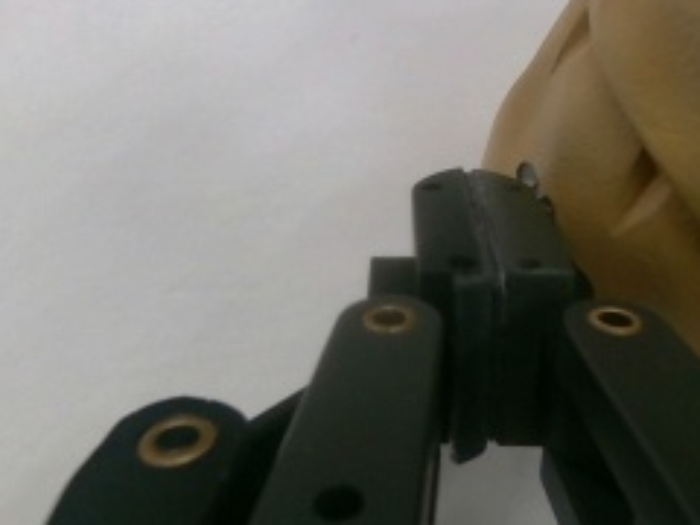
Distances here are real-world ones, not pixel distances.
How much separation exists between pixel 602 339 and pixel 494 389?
2.0cm

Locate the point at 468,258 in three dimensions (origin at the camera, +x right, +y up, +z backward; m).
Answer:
(0.017, 0.001, -0.090)

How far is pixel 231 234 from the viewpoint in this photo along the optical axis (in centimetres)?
13.1

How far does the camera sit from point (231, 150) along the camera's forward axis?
141 millimetres

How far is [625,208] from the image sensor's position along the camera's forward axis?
88 mm

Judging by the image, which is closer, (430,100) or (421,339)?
(421,339)

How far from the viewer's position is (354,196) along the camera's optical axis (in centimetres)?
13.5

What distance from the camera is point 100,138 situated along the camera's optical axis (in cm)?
14.3

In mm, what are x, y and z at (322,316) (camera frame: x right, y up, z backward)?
(-5, -10, -122)

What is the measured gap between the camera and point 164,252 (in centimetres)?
12.9

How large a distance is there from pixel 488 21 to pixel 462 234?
0.087 m

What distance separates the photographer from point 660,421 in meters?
0.059

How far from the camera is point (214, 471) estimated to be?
0.061 m

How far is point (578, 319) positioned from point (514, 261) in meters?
0.013

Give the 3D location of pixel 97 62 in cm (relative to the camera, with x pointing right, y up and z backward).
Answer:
(-5.7, 4.5, -15.3)

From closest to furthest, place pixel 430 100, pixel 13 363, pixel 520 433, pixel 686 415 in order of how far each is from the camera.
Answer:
pixel 686 415 → pixel 520 433 → pixel 13 363 → pixel 430 100

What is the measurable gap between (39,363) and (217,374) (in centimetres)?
3.1

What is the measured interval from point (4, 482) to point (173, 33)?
10.3cm

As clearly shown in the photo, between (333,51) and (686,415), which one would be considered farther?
(333,51)

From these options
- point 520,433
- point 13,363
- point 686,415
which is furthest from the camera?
point 13,363

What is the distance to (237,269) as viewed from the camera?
127 millimetres

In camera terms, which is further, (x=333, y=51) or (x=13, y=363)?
(x=333, y=51)

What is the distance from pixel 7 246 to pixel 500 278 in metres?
0.098
